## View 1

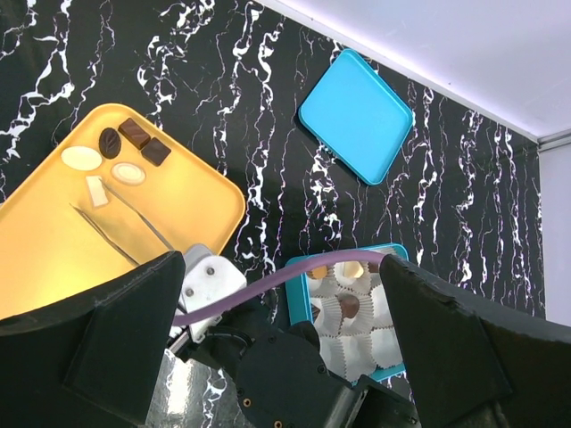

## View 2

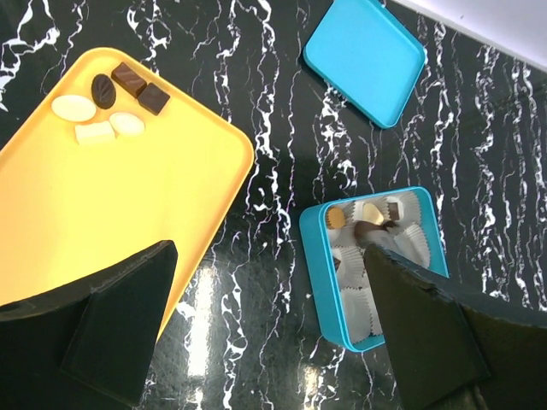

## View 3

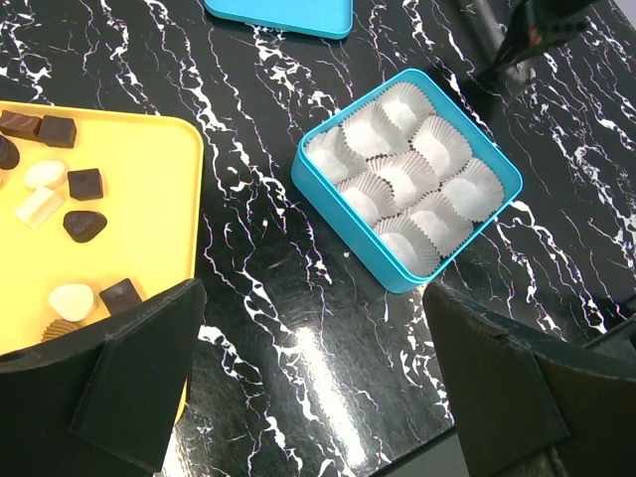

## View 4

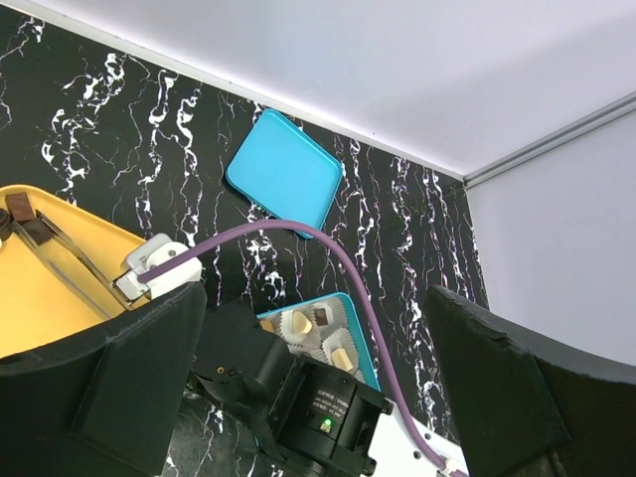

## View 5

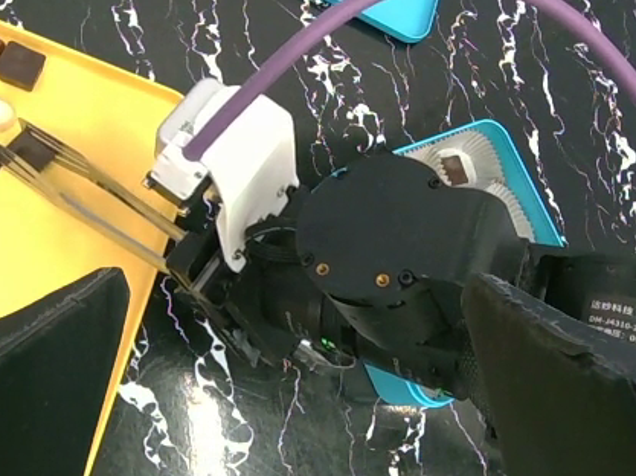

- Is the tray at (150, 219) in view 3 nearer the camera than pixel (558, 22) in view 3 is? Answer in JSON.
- {"value": true}
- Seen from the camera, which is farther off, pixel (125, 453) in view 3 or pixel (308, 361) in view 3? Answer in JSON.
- {"value": "pixel (308, 361) in view 3"}
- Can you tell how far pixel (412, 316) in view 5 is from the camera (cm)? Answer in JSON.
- {"value_cm": 20.0}
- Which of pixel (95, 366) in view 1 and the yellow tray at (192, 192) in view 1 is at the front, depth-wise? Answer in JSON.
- {"value": "pixel (95, 366) in view 1"}
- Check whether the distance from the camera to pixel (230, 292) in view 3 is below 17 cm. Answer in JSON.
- {"value": false}
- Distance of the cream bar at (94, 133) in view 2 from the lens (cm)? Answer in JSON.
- {"value_cm": 34.6}
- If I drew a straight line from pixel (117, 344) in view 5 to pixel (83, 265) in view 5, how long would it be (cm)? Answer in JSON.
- {"value_cm": 28.4}
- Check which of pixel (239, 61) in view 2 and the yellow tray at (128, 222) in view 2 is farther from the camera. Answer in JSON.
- {"value": "pixel (239, 61) in view 2"}
